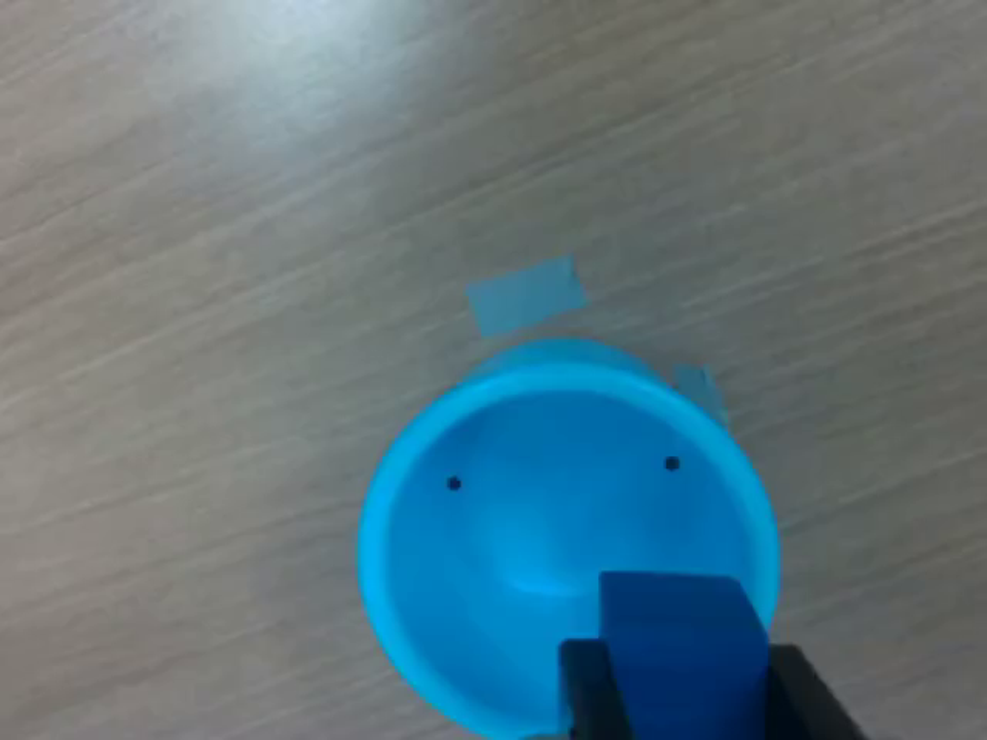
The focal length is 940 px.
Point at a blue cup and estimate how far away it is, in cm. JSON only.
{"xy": [560, 469], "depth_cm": 28.8}
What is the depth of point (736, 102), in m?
0.266
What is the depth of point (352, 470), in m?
0.300
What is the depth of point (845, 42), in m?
0.261
